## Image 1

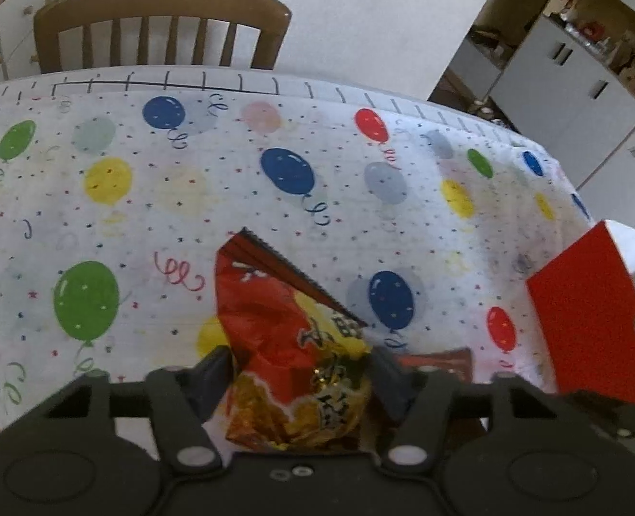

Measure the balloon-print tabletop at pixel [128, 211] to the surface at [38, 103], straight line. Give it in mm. It comes to 176 millimetres.
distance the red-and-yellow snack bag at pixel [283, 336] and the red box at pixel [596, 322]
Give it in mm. Looks like 266 millimetres.
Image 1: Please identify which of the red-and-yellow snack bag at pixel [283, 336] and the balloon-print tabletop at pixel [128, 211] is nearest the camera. The red-and-yellow snack bag is closest.
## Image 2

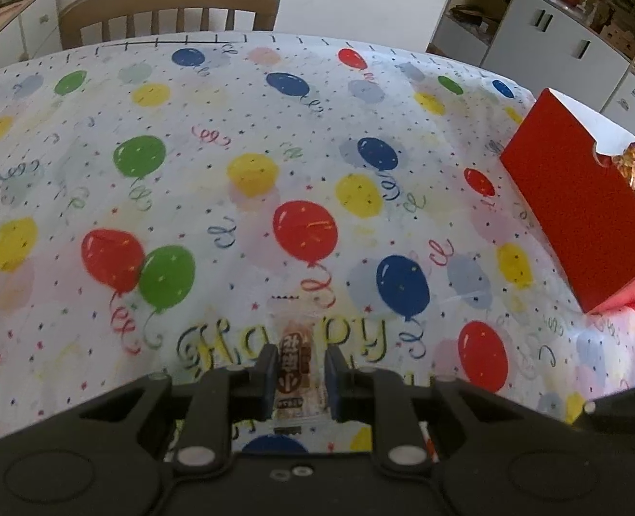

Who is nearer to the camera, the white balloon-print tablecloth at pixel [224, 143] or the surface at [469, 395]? The surface at [469, 395].
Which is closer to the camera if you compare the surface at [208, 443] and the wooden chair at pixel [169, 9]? The surface at [208, 443] is closest.
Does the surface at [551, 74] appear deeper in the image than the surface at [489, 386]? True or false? True
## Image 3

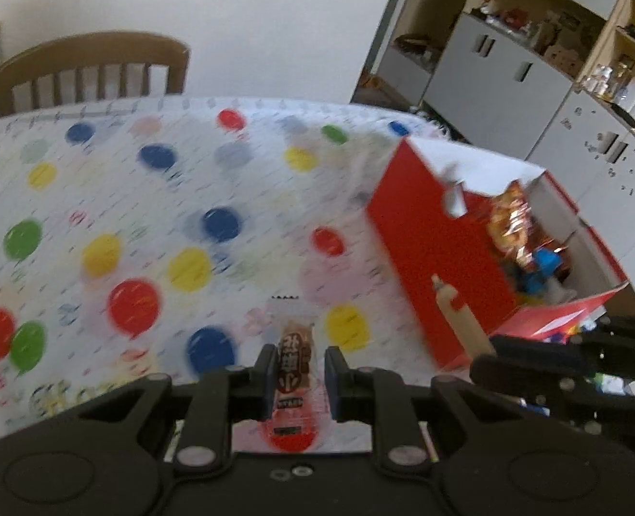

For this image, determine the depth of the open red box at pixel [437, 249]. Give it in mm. Close to 303 millimetres.
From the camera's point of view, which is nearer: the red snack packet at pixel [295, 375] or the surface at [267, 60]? The red snack packet at pixel [295, 375] sits closer.
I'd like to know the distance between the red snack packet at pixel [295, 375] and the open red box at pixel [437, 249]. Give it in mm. roughly 203 millimetres
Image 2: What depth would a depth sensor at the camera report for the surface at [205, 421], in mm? Approximately 69 millimetres.
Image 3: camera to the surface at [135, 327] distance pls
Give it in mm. That's 244 millimetres.
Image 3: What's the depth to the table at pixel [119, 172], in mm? About 343 millimetres.
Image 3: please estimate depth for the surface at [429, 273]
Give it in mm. It's roughly 313 millimetres from the lens.
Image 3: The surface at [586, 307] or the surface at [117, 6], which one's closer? The closer one is the surface at [586, 307].
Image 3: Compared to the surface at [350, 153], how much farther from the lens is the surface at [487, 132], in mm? By about 1551 millimetres.
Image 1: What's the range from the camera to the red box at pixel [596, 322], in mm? Somewhere near 231 millimetres.
